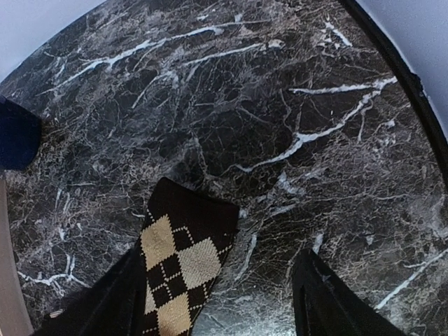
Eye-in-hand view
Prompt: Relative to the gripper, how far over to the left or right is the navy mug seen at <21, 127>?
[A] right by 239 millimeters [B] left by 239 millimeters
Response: [B] left by 239 millimeters

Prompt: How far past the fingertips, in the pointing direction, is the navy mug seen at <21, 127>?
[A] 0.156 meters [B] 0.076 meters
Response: [A] 0.156 meters

